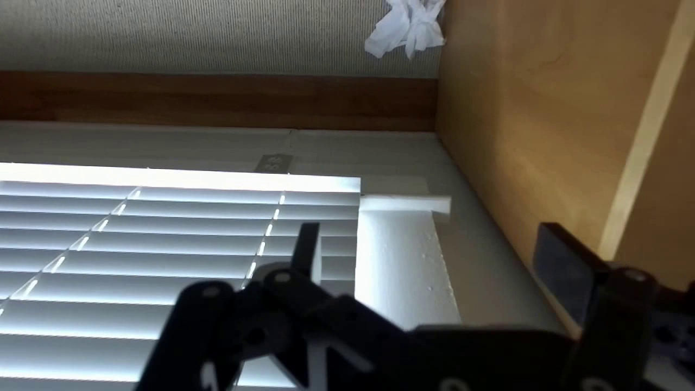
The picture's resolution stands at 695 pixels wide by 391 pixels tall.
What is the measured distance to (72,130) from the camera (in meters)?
1.048

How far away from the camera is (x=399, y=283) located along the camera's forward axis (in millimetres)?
490

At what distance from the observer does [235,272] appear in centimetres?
42.0

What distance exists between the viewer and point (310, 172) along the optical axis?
844 mm

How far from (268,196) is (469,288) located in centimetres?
30.3

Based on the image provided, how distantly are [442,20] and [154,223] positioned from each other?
2.987 feet

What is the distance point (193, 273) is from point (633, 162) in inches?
18.09

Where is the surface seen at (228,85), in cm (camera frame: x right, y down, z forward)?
(-34.9, -31.9, 113.8)

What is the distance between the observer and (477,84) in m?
0.798

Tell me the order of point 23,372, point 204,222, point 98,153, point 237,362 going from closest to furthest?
point 237,362
point 23,372
point 204,222
point 98,153

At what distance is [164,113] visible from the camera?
114.7 cm

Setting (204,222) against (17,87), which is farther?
(17,87)

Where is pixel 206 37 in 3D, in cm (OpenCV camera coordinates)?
(-40.5, -44.7, 111.7)

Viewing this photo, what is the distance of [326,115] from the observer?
1146 mm

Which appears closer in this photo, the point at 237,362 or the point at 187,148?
the point at 237,362

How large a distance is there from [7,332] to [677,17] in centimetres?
64.5

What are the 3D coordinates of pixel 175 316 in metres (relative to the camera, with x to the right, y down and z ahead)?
(-0.043, 0.030, 0.098)

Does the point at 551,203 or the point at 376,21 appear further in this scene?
the point at 376,21

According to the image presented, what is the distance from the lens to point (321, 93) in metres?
1.137

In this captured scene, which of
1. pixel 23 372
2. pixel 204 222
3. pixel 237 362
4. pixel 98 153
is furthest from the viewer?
pixel 98 153

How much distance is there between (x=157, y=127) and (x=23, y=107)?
41.5 cm

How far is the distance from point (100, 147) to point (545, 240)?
103.5 centimetres

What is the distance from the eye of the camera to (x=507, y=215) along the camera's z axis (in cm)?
63.4
